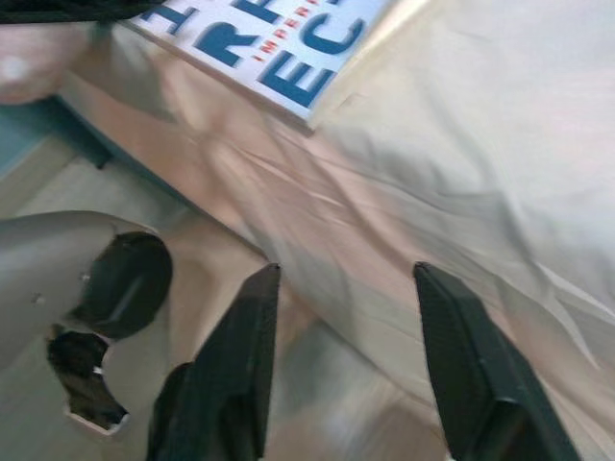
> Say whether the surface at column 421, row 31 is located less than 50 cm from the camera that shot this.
yes
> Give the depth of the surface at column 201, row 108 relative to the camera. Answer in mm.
277 mm
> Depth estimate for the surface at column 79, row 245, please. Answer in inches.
9.9 in
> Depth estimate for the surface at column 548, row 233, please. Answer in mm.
168 mm
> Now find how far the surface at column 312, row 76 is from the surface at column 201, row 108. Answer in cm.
10.1 cm
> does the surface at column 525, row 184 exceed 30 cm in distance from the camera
no
